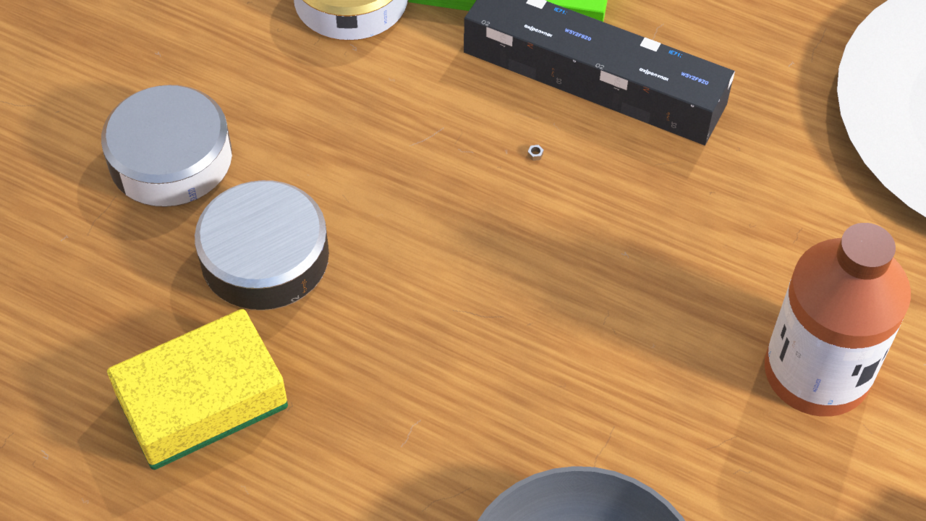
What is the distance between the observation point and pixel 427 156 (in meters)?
1.05

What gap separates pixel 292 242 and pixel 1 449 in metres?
0.22

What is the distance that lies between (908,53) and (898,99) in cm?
4.3

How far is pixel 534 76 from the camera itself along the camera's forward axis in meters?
1.09

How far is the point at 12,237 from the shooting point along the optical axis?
3.332ft

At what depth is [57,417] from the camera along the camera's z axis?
0.94 metres

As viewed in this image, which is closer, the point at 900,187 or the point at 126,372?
the point at 126,372

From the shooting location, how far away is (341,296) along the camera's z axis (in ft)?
3.25

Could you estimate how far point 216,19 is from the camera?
1126 mm

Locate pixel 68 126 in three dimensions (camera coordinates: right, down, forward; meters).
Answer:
(-0.279, -0.095, 1.069)

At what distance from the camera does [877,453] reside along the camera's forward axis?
929 millimetres

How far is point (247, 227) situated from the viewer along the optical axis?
978 mm

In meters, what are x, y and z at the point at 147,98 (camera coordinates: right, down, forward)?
(-0.217, -0.111, 1.038)

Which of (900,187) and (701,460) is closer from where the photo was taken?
(701,460)

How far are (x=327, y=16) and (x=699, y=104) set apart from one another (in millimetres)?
275

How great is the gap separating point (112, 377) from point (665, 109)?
0.42 metres

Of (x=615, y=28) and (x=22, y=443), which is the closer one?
(x=22, y=443)

